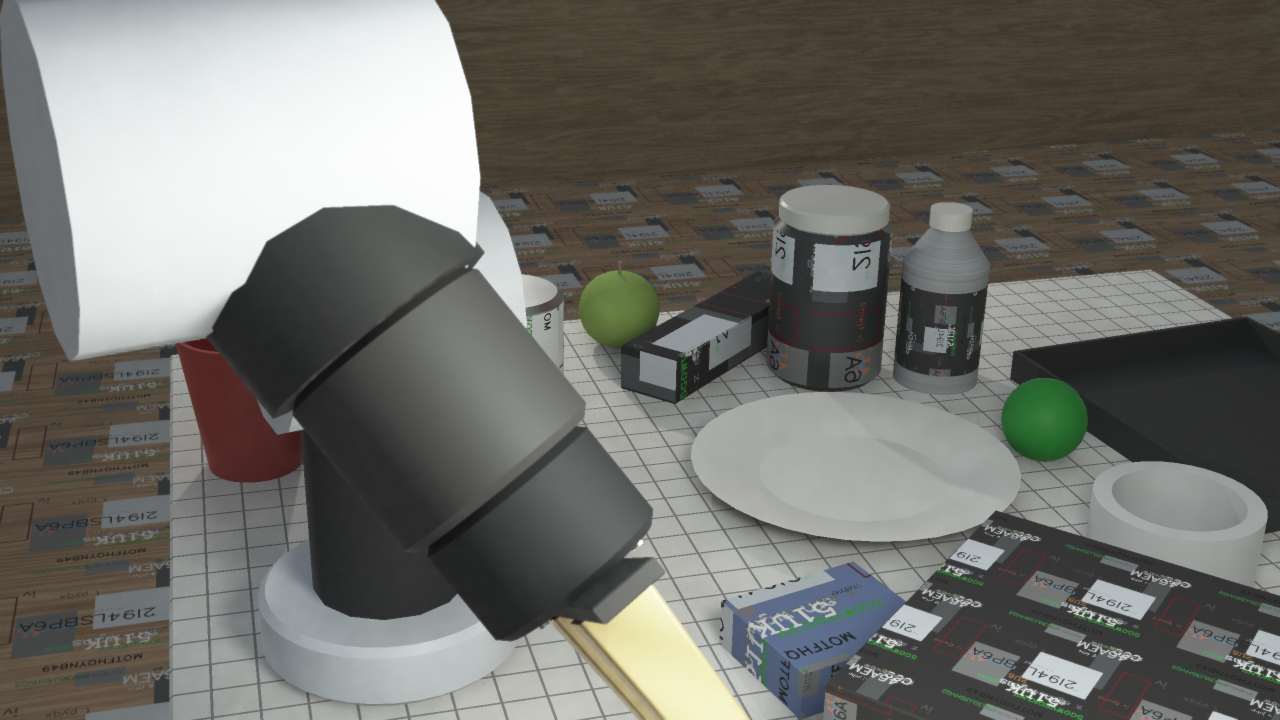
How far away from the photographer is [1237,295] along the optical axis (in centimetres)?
375.3

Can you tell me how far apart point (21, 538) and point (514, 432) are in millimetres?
2381

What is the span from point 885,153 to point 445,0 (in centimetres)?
147.2

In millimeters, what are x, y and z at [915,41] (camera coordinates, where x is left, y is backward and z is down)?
(-842, -4708, -974)

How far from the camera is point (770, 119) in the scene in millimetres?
4664

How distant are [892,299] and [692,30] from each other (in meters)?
3.281

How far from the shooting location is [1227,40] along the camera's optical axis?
5.043 meters

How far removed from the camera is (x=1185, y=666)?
681 millimetres

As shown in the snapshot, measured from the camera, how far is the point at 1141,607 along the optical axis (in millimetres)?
725

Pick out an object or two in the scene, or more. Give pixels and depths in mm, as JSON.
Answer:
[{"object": "tray", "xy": [1180, 397], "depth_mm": 1142}, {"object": "bottle", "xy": [942, 306], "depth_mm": 1119}]

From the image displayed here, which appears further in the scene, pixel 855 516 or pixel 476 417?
pixel 855 516

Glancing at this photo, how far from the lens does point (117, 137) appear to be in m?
0.407

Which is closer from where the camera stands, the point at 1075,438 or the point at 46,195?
the point at 46,195

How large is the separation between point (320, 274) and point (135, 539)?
2.308 m

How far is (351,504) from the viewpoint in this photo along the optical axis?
76.8cm

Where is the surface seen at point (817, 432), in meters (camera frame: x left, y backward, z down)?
(-0.124, -1.073, 0.050)

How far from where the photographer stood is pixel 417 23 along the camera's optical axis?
0.453 metres

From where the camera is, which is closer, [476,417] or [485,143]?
[476,417]
